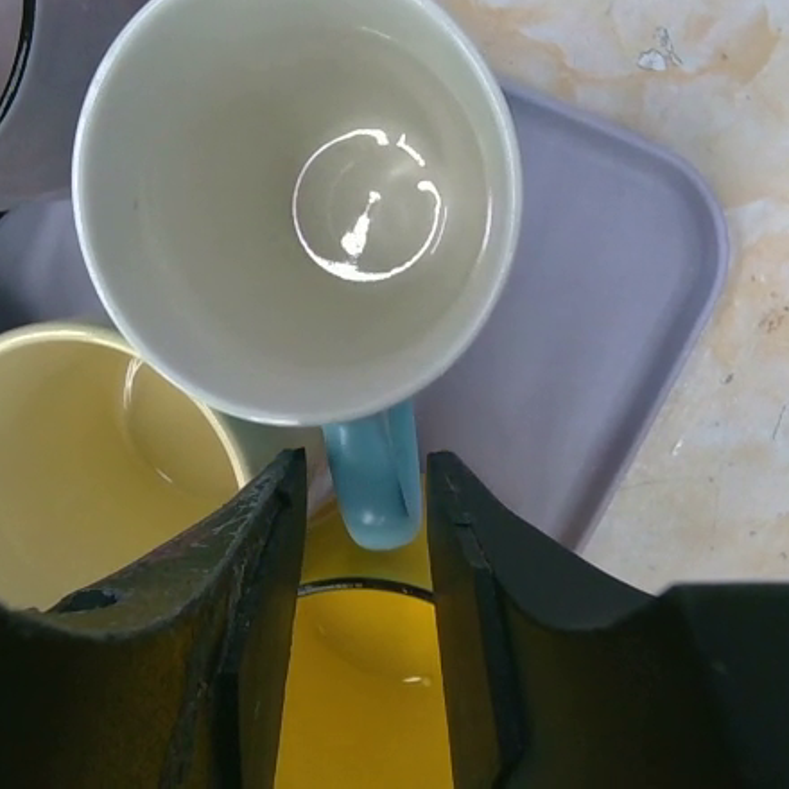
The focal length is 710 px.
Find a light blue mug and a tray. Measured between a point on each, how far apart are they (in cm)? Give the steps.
Light blue mug: pixel (226, 237), depth ~ 16.9 cm
Tray: pixel (549, 404), depth ~ 23.1 cm
Difference across the image ~ 10.2 cm
Depth difference = 23.1 - 16.9 = 6.2 cm
Total distance = sqrt(difference across the image**2 + depth difference**2) = sqrt(10.2**2 + 6.2**2) = 11.9 cm
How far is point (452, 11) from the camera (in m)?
0.21
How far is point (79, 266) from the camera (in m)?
0.24
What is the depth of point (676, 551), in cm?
23.7
